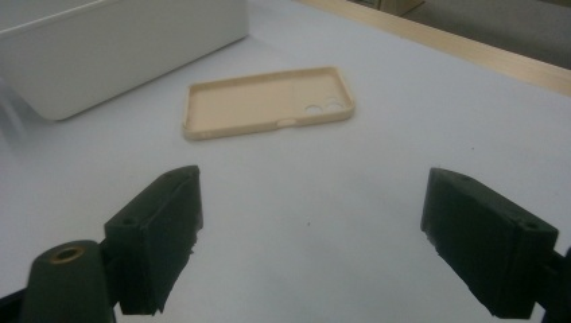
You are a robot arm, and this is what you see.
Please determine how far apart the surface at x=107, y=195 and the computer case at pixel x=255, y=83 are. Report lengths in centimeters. Not in view.
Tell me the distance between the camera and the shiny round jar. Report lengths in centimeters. Not in this picture.
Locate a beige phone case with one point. x=267, y=102
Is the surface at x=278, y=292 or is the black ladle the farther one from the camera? Black ladle not visible.
